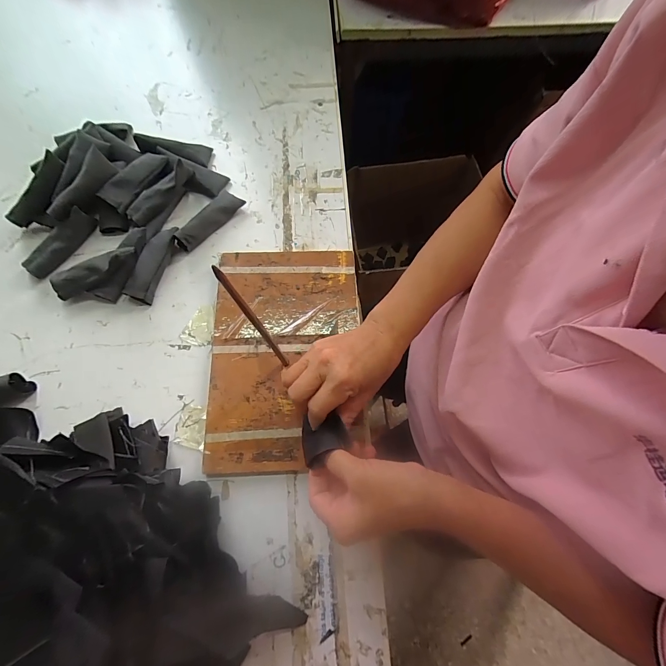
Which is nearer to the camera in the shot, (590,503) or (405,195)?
(590,503)

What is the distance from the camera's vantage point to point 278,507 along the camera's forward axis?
355 mm

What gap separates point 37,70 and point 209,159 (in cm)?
36.4

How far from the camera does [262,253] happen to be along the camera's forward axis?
1.443 ft

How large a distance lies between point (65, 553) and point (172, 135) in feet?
1.76

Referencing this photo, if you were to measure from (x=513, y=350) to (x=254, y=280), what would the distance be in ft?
1.01

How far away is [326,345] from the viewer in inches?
11.72

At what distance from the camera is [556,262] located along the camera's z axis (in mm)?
231

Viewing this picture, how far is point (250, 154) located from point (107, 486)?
1.569 feet

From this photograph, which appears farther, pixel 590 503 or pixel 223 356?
pixel 223 356

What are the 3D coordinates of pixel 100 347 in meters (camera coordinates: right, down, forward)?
(-0.290, 0.018, 0.410)

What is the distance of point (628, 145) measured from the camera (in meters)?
0.20

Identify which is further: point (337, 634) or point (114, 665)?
point (337, 634)

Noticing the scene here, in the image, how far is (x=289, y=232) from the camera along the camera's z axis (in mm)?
469

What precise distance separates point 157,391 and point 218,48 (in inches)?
24.08

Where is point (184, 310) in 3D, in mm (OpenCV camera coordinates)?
(-193, -30, 427)

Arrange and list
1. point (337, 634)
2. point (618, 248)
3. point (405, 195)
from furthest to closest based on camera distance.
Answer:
point (405, 195), point (337, 634), point (618, 248)

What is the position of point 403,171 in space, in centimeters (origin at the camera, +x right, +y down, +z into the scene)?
(19.7, -45.4, 92.2)

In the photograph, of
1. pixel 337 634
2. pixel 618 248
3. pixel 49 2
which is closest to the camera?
pixel 618 248

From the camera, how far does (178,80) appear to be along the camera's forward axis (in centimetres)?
56.2

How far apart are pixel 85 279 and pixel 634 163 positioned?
53.3 cm

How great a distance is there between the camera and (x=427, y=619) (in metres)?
0.96

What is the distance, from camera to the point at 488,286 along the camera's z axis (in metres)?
0.27
